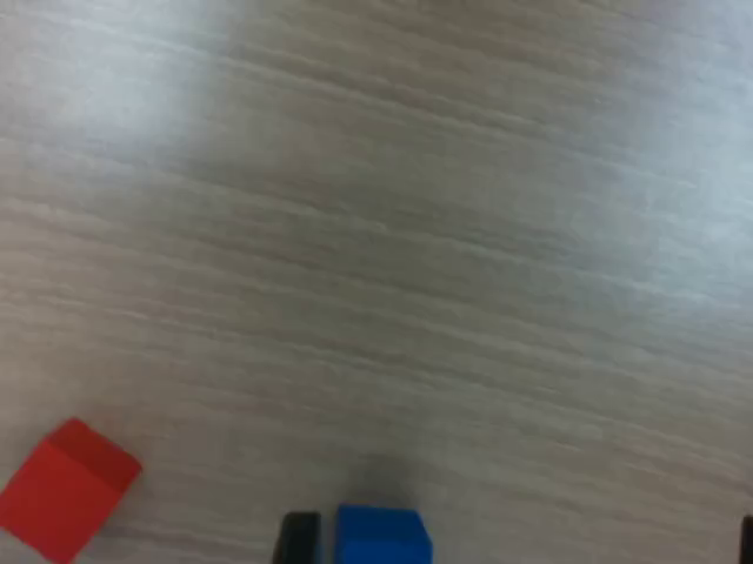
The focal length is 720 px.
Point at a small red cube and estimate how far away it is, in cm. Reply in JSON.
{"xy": [72, 482], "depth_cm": 18.9}
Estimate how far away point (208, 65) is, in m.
0.211
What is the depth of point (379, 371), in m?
0.222
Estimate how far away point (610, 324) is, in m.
0.229
